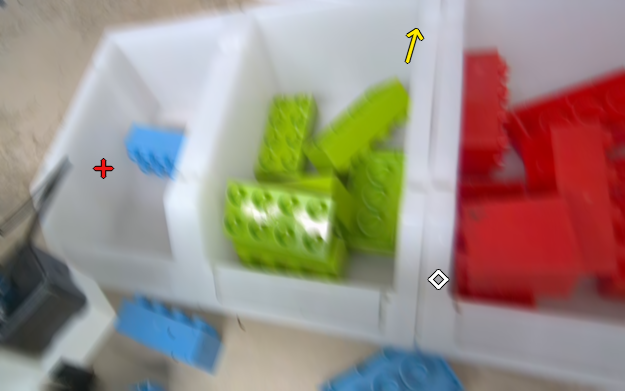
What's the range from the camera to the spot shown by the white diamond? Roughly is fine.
approx. 19 cm
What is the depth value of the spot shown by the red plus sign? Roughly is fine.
approx. 30 cm
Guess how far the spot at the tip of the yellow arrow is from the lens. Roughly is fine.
approx. 27 cm
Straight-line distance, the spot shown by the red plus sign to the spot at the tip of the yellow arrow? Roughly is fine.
approx. 23 cm
